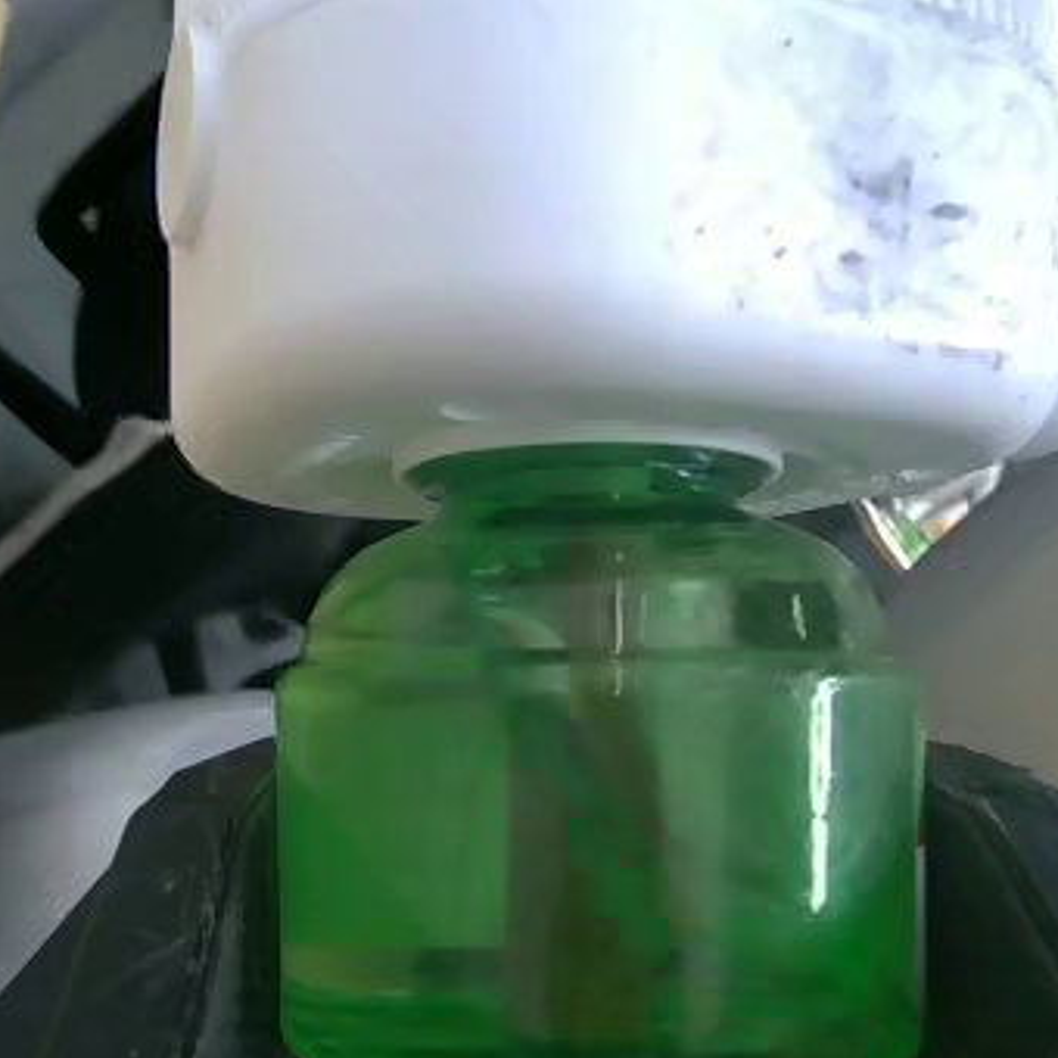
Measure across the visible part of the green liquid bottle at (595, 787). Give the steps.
Real size ≈ 4.0 cm
Opposite edges: (278, 787), (922, 787)
Size in the image = 922 - 278 = 644 px
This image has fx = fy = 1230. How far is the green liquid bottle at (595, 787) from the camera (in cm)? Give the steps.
Distance from the camera = focal length * real size / size in the image = 1230 * 4.0 / 644 = 7.6 cm
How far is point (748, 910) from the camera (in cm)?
7.0
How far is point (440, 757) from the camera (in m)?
0.071
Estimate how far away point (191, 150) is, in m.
0.067
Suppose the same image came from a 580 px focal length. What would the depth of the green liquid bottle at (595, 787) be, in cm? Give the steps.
Distance from the camera = focal length * real size / size in the image = 580 * 4.0 / 644 = 3.6 cm
